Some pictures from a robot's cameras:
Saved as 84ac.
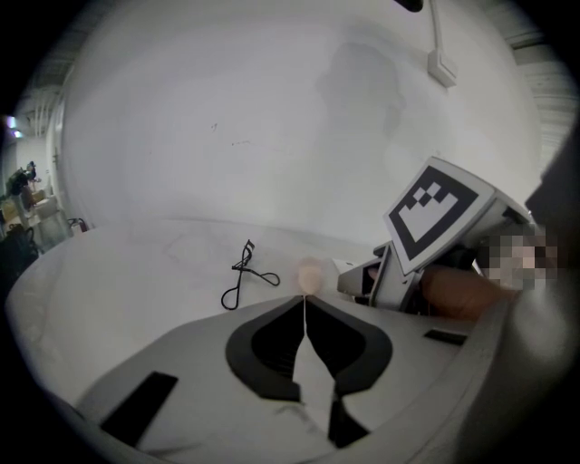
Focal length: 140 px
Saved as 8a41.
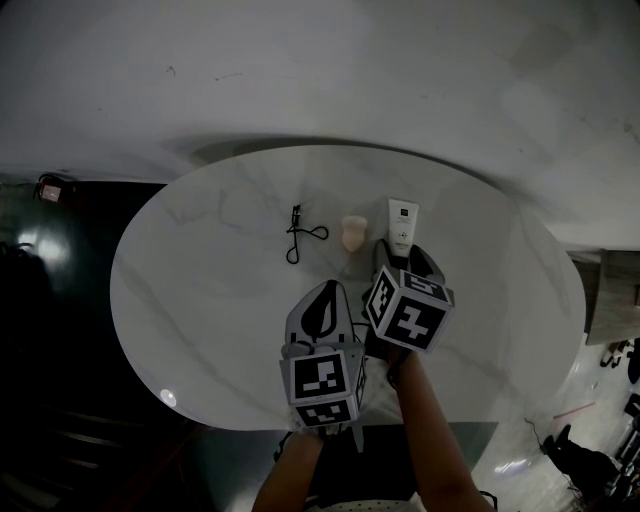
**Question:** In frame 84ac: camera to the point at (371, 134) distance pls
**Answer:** roughly 24.2 cm

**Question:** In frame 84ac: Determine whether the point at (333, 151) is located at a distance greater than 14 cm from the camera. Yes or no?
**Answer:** yes

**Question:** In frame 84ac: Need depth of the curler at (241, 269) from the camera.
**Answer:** roughly 18.1 cm

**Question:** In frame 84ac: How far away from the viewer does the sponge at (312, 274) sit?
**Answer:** roughly 17.8 cm

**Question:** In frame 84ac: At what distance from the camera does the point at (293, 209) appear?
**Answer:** roughly 31.0 cm

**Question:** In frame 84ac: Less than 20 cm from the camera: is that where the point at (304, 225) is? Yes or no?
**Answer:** no

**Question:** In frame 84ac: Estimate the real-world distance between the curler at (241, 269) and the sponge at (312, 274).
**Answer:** roughly 9.9 cm

